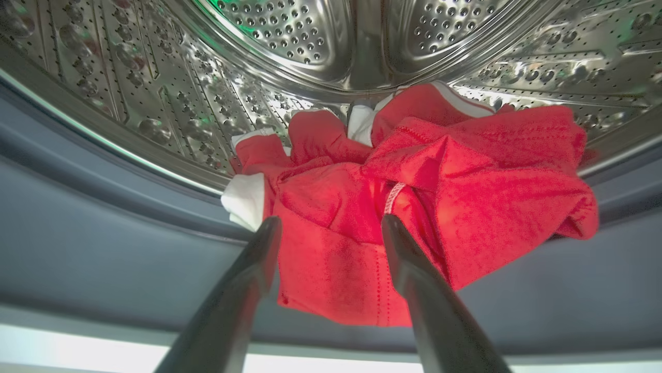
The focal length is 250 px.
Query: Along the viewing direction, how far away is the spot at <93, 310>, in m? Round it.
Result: 0.12 metres
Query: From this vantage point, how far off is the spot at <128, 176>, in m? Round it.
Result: 0.16 metres
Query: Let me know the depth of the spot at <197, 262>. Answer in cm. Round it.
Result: 16 centimetres
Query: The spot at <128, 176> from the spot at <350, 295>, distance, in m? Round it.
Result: 0.16 metres
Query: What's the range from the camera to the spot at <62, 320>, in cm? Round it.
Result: 11 centimetres
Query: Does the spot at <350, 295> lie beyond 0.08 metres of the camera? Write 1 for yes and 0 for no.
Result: 1
